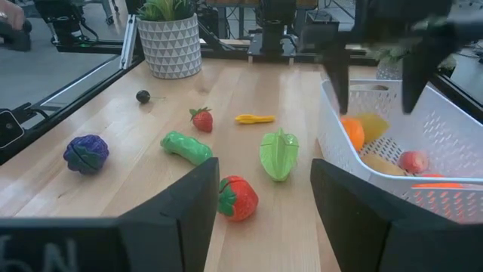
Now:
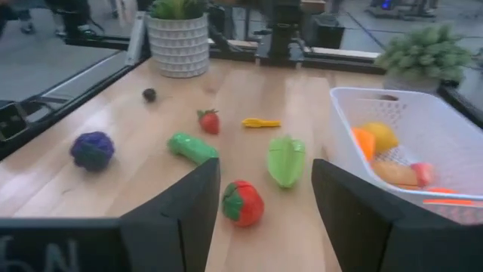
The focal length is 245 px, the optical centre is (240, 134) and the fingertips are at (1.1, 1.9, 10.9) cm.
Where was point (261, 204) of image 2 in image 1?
[255, 198]
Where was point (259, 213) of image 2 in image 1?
[253, 207]
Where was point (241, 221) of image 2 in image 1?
[235, 216]
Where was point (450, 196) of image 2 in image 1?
[438, 180]
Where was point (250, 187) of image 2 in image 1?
[243, 182]
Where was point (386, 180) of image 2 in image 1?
[376, 168]
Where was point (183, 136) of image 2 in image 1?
[176, 135]
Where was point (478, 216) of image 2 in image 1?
[467, 198]
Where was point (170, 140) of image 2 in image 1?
[163, 139]
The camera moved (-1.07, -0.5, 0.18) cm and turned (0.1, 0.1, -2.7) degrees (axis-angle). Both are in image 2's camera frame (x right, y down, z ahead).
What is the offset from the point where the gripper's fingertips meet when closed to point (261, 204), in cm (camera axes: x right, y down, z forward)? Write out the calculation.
In image 1: (255, 198)
Lens distortion: small
Corrected for the turn = (255, 198) rotated by (-0.1, -0.1, 2.7) degrees = (252, 199)
Shift in x = 252 − 261 = -9 px, too small to triangulate
Depth by eye ≈ 25.3 cm
Right of the camera = (x − centre x) × depth ÷ focal length = (261 − 240) × 25.3 ÷ 245 = 2.2 cm
Down from the camera = (y − centre y) × depth ÷ focal length = (204 − 134) × 25.3 ÷ 245 = 7.2 cm
Offset = (right, down, depth) − fingertips = (2.2, 7.2, 25.3) − (1.1, 1.9, 10.9) = (1.1, 5.3, 14.4) cm
Between the fingers? no
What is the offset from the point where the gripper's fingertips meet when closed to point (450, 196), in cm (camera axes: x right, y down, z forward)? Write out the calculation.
In image 1: (438, 180)
Lens distortion: small
Corrected for the turn = (438, 180) rotated by (-0.1, -0.1, 2.7) degrees = (435, 190)
Shift in x = 435 − 450 = -15 px
Pixels from centre = 435 − 240 = 195 px
Depth = (focal length × move right − pixels from centre × move ahead) ÷ shift = (245 × (-1.07) − 195 × 0.18) ÷ (-15) = (-262.15 − 35.1) ÷ (-15) = -297.25 ÷ (-15) = 19.8 cm
Right of the camera ≈ 17.2 cm
Down from the camera ≈ 5.1 cm
Offset = (right, down, depth) − fingertips = (17.2, 5.1, 19.8) − (1.1, 1.9, 10.9) = (16.1, 3.2, 8.9) cm
Between the fingers? no
